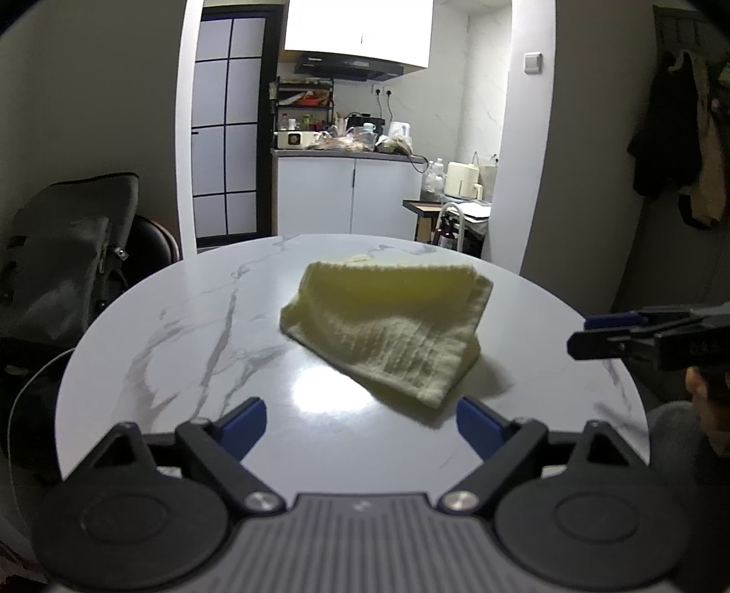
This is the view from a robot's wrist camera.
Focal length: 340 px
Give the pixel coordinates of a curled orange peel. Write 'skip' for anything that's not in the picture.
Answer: skip
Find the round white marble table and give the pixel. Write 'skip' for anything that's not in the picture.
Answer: <191, 346>
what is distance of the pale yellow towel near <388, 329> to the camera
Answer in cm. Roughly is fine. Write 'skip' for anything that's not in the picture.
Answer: 25 cm
